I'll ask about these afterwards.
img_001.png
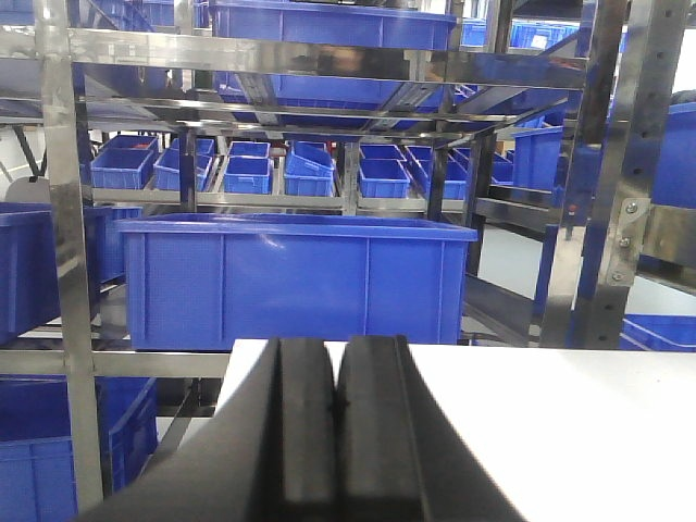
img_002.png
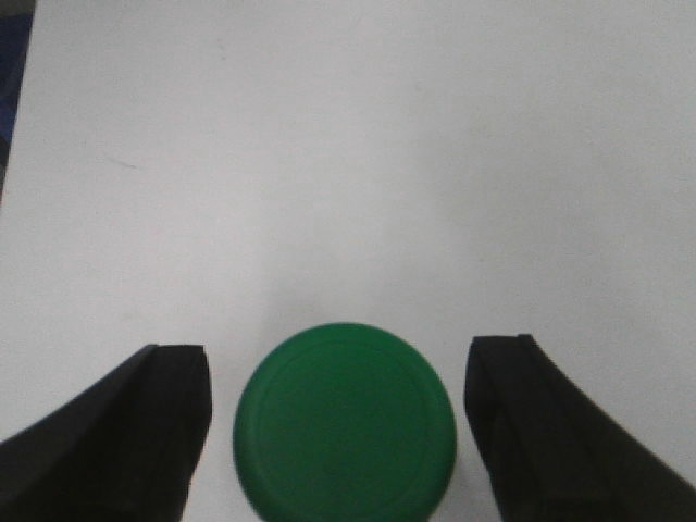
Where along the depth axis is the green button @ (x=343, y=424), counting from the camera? approx. 10.2 cm
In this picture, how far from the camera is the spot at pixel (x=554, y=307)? approx. 18.4 cm
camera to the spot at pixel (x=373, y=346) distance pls approx. 10.9 cm
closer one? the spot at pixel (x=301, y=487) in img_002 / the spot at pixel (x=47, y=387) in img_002 the spot at pixel (x=301, y=487) in img_002
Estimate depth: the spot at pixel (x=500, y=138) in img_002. approx. 22.0 cm
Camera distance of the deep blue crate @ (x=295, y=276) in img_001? approx. 69.9 cm
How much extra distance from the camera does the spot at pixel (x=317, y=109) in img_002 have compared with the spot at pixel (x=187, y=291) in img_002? approx. 3.9 cm
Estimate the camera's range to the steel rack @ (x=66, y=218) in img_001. approx. 67.0 cm
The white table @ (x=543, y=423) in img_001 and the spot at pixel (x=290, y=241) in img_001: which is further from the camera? the spot at pixel (x=290, y=241) in img_001
